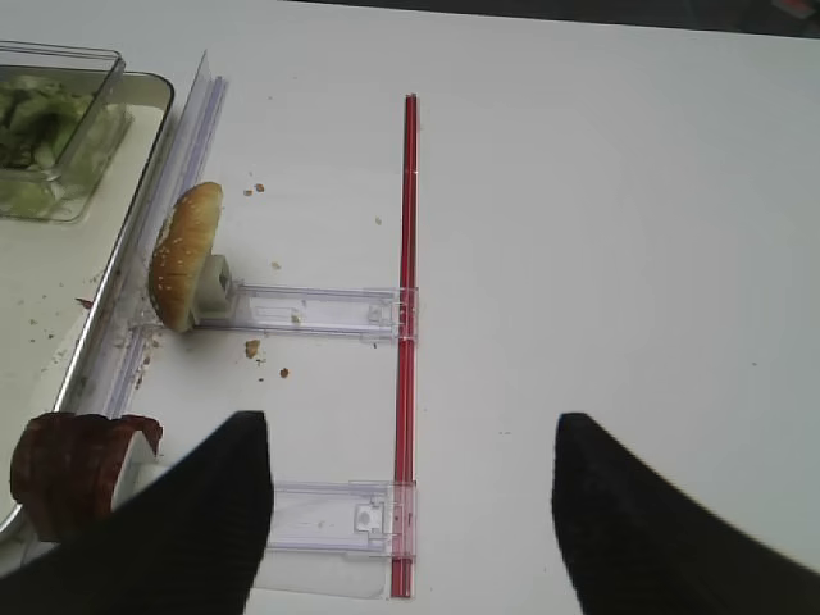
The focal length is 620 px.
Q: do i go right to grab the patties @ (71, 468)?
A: nope
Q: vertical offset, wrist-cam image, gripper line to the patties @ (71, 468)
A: 10.0 centimetres down.
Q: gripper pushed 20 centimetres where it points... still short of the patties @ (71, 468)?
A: nope
